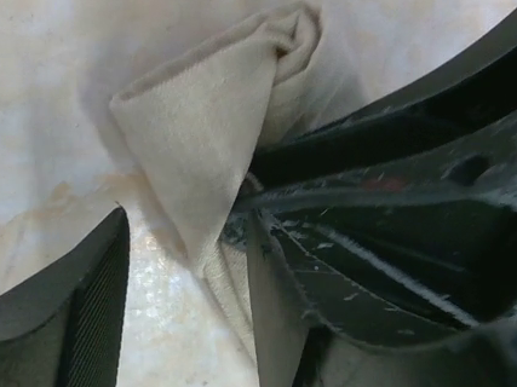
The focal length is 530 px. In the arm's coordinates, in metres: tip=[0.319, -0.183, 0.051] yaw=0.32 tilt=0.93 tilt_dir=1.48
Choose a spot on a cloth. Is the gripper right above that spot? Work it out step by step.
Cloth: pixel (257, 87)
Where the gripper would land: (153, 211)
Gap right in the picture ≈ 0.028 m
Gap up in the picture ≈ 0.040 m
Picture right, in the arm's axes = (cos(yaw), sin(yaw)) = (cos(0.32), sin(0.32)) = (0.949, 0.315)
Picture up, in the arm's axes = (-sin(yaw), cos(yaw)) = (-0.315, 0.949)
Move = gap right × picture right + gap up × picture up = 0.028 × (0.949, 0.315) + 0.040 × (-0.315, 0.949) = (0.014, 0.047) m
New position = tip + move = (0.319, -0.183) + (0.014, 0.047) = (0.333, -0.136) m
Distance to move = √(0.014² + 0.047²) = 0.049 m
Lined up (within 0.02 m)? 0.049 ≥ 0.02, so no
